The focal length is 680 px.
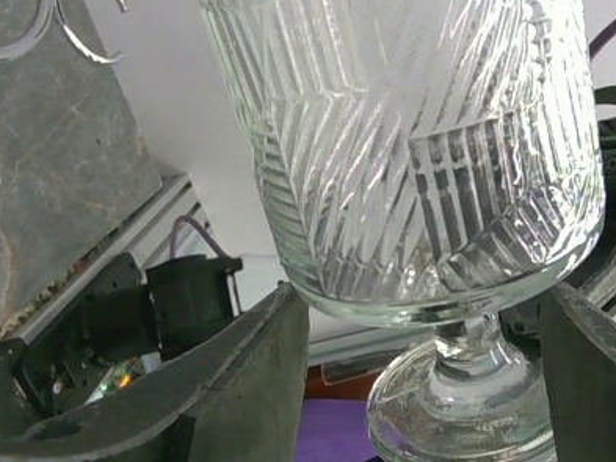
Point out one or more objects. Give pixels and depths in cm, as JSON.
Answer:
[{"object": "bowl", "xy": [416, 90], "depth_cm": 9.9}, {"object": "stem", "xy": [475, 348], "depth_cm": 15.2}]

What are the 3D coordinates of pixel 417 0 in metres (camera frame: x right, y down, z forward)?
(0.015, -0.032, 0.093)

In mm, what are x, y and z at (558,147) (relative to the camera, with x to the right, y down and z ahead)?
(40, -13, 104)

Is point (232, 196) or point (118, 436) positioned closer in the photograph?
point (118, 436)

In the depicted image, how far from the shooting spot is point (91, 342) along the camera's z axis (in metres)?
0.635

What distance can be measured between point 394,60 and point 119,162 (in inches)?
28.20

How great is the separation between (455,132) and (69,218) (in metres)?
0.622

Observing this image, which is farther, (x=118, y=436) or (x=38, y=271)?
(x=38, y=271)

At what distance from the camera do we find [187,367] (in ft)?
0.320

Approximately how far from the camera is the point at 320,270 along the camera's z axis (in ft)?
0.390

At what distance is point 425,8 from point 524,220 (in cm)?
3.7

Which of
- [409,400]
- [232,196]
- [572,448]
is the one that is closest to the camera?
[572,448]

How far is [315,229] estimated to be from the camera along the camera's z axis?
0.379ft

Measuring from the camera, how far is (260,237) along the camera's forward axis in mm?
946

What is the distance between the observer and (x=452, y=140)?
10.1 cm

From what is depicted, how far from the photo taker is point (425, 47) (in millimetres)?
96

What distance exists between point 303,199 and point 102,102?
2.328ft

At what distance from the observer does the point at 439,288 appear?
10.9 cm
